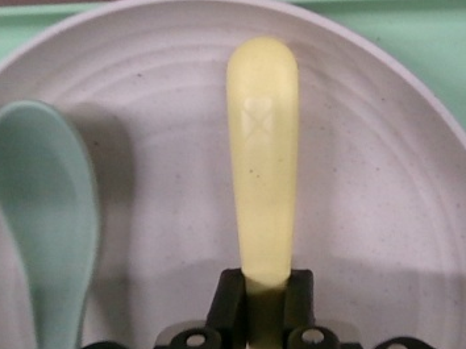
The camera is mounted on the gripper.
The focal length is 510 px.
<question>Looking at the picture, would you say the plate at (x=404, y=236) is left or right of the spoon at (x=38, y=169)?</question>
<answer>Right</answer>
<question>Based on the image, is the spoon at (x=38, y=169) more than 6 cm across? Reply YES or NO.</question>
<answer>NO</answer>
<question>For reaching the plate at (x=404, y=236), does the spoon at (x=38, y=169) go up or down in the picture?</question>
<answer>Down</answer>
